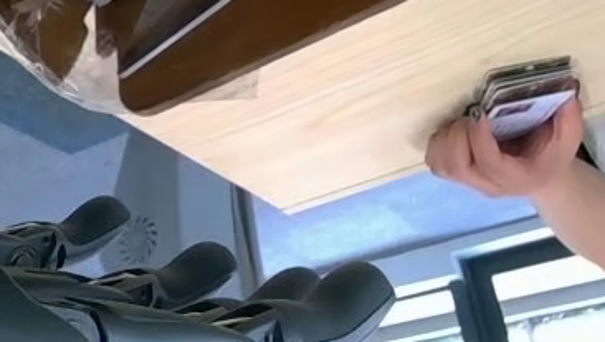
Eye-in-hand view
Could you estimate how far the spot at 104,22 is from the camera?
It's roughly 189 millimeters from the lens.
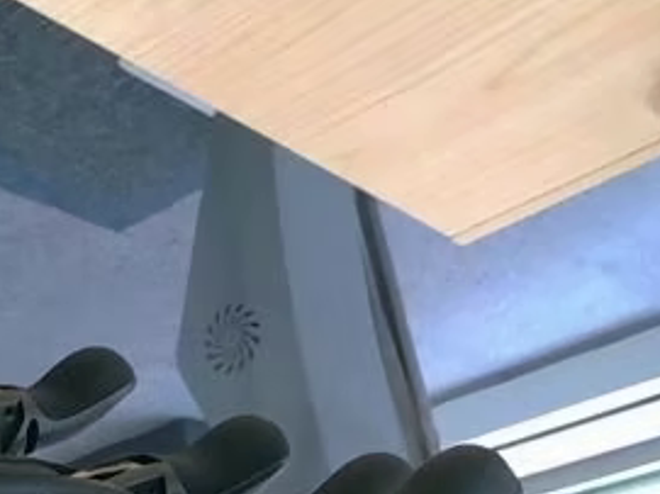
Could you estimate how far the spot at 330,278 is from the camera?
It's roughly 1404 millimeters from the lens.
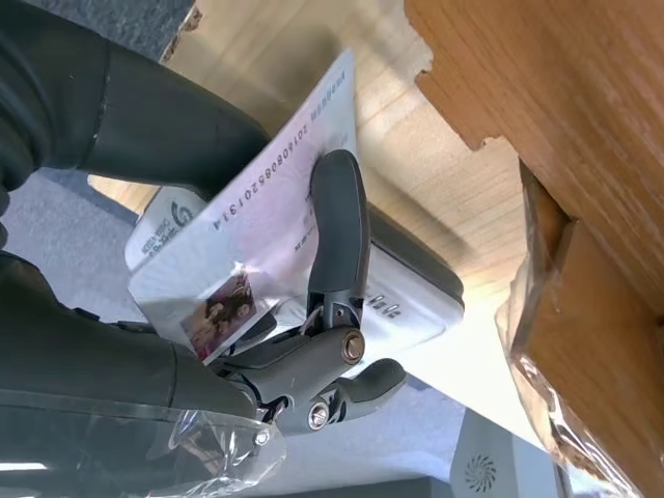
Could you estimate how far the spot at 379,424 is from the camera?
It's roughly 2326 millimeters from the lens.
